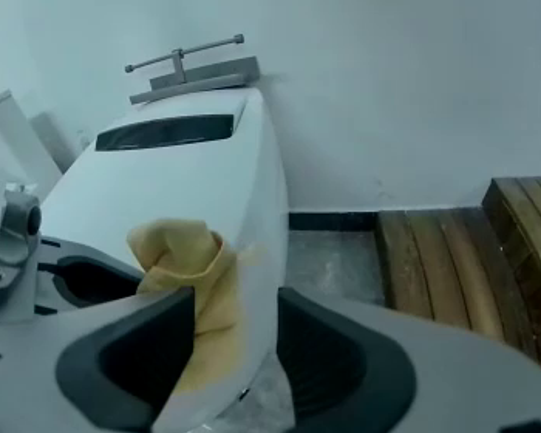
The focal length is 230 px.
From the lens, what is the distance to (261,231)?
0.268 m

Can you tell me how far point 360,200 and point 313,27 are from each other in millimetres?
480

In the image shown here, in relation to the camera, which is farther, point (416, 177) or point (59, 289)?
point (416, 177)

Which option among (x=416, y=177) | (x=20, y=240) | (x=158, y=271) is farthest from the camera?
(x=416, y=177)

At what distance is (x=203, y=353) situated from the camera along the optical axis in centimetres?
14.6

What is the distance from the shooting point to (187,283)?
0.444 feet

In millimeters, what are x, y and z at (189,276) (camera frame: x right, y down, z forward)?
(-48, 38, 138)

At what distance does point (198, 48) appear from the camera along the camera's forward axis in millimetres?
359

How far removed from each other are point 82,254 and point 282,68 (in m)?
0.489

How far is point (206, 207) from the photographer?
0.249 m

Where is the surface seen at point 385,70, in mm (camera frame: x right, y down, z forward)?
(253, -291, 414)

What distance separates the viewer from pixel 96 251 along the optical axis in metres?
0.152

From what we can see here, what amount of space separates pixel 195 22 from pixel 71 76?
463mm

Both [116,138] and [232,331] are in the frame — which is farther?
[116,138]

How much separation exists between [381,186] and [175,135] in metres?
0.557

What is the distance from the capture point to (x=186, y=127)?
0.320m

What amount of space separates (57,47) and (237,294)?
838 millimetres

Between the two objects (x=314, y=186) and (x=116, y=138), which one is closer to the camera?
(x=116, y=138)

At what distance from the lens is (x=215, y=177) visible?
0.273 m

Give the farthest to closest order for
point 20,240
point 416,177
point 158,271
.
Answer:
1. point 416,177
2. point 158,271
3. point 20,240

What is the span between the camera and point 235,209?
24.3cm

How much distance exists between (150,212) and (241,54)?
1.286 feet

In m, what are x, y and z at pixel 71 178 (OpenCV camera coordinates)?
(-0.364, -0.056, 0.335)
